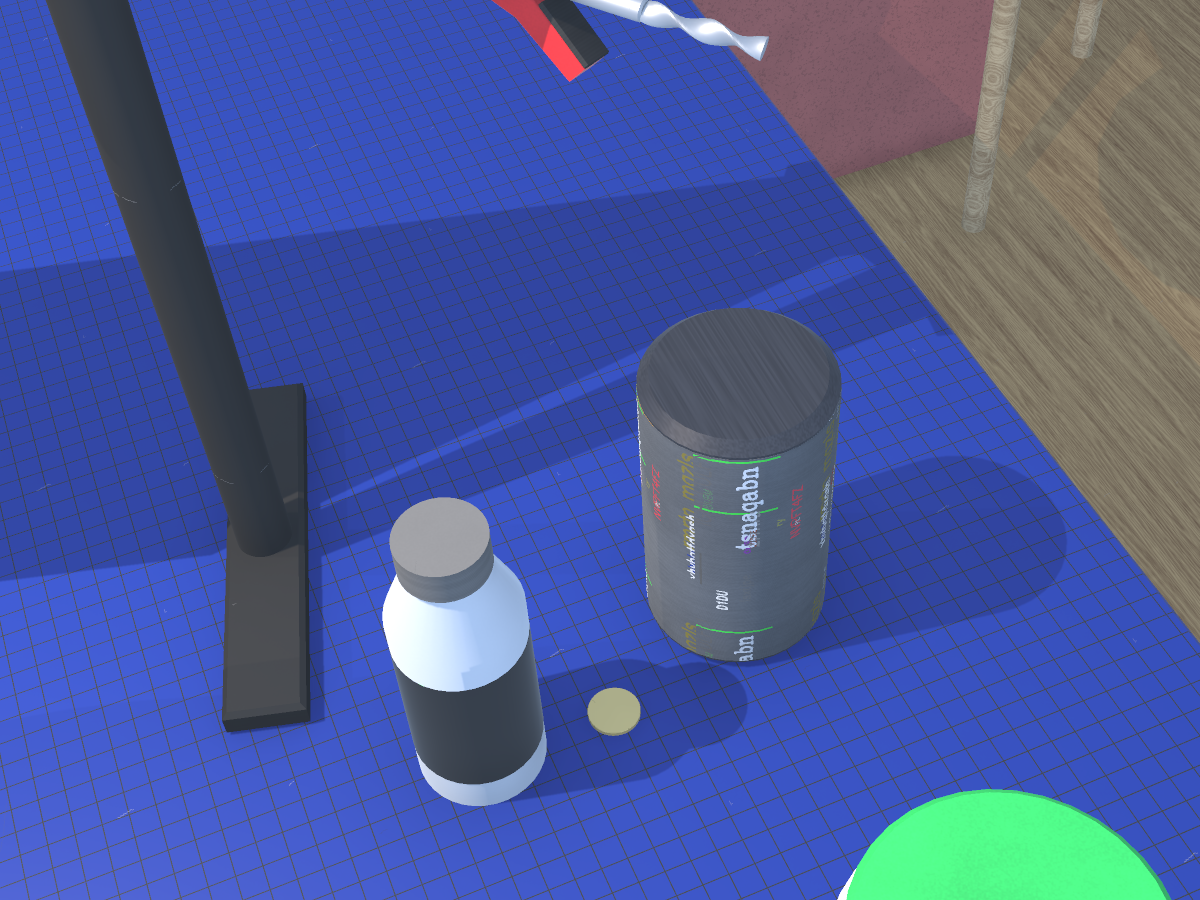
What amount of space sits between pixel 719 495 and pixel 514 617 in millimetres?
76

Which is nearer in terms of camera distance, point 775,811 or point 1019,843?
point 1019,843

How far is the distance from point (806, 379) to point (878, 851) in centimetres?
17.2

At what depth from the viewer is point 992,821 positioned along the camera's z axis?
0.42 meters

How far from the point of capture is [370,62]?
0.86 metres

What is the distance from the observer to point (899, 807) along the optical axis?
1.876ft

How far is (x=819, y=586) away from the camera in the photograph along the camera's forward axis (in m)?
0.60

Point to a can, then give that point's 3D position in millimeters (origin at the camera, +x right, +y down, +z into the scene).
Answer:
(737,480), at (43, 10, 530)

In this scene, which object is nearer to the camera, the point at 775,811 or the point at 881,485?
the point at 775,811

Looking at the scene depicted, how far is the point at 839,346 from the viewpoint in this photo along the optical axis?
28.08 inches

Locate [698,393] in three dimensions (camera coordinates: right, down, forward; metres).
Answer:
(0.031, -0.018, 0.535)

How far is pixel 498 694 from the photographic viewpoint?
534mm

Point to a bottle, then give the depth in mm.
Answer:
[463,655], 514 mm

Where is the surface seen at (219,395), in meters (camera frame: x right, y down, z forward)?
(-0.129, -0.019, 0.573)

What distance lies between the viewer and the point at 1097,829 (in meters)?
0.41

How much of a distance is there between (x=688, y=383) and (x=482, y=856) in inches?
6.88

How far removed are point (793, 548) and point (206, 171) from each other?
1.281 ft

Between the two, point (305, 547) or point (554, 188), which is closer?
point (305, 547)

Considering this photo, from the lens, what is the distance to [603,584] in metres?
0.64
